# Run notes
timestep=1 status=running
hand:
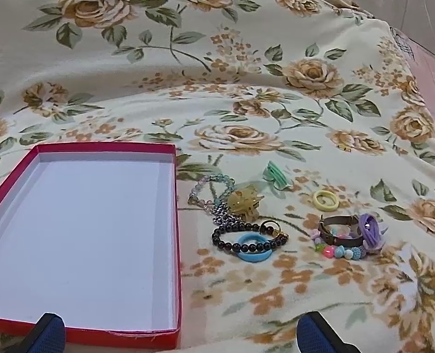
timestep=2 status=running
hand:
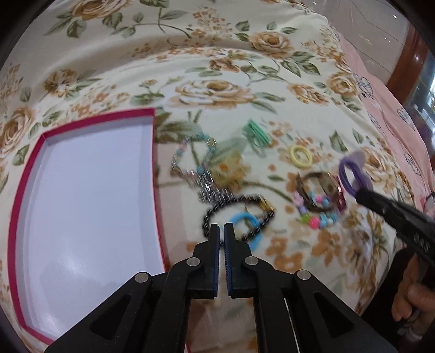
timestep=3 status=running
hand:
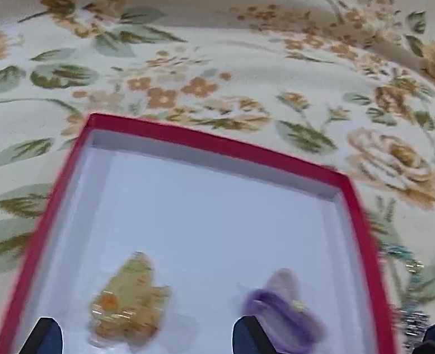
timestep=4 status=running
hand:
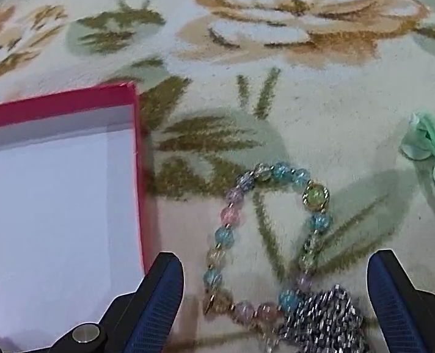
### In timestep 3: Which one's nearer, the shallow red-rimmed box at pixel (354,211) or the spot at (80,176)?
The spot at (80,176).

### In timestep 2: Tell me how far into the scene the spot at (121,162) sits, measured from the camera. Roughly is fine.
Approximately 0.18 metres.

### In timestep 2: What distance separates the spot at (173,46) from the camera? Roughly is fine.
Approximately 0.33 metres.

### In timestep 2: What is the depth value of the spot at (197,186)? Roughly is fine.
Approximately 0.18 metres.

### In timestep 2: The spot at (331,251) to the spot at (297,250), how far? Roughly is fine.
Approximately 0.04 metres.

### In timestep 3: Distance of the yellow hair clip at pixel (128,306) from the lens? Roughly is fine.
Approximately 0.15 metres.

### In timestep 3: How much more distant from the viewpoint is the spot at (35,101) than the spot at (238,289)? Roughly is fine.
Approximately 0.09 metres.

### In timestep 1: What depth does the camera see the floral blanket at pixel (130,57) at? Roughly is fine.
Approximately 0.58 metres.

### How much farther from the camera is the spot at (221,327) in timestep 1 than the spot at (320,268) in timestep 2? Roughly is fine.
0.06 metres.

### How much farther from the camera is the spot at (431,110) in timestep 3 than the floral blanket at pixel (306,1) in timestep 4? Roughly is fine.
0.29 metres.

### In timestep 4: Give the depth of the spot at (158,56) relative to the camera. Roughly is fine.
Approximately 0.20 metres.

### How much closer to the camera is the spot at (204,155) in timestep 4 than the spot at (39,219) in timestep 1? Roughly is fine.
0.09 metres.

